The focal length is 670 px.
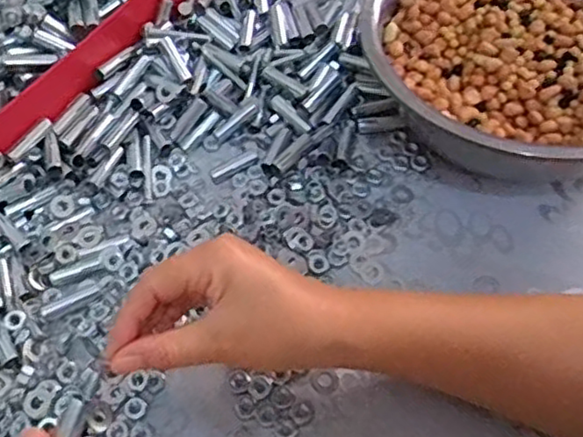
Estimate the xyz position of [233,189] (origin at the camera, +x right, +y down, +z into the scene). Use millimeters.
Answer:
(-43, -22, 494)

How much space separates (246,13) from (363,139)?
5.87 inches

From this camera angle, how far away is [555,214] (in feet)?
1.577

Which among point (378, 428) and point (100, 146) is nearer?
point (378, 428)

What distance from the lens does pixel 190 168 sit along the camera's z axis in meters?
0.510

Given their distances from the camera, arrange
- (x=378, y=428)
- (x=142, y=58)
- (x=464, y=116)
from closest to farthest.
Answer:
(x=378, y=428) < (x=464, y=116) < (x=142, y=58)

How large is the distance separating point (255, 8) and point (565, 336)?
1.148 feet

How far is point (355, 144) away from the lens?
516 mm

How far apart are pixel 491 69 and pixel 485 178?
0.079m

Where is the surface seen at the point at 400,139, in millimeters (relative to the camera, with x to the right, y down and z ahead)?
(84, -61, 516)

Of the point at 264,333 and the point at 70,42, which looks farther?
the point at 70,42

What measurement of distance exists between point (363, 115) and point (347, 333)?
227 millimetres

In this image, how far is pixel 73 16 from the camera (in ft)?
1.629

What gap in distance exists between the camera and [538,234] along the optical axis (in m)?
0.473

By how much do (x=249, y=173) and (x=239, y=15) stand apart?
14.9 cm

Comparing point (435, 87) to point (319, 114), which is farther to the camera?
point (319, 114)

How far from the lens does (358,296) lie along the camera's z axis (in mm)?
367

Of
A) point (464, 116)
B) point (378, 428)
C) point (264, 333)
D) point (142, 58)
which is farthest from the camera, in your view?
point (142, 58)

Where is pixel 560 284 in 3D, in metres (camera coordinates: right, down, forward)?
(0.176, 0.042, 0.456)

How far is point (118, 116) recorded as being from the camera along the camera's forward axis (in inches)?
19.62

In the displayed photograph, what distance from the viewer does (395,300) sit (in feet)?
1.207

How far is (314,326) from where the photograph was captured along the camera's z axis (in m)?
0.349

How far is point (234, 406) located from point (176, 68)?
259 mm
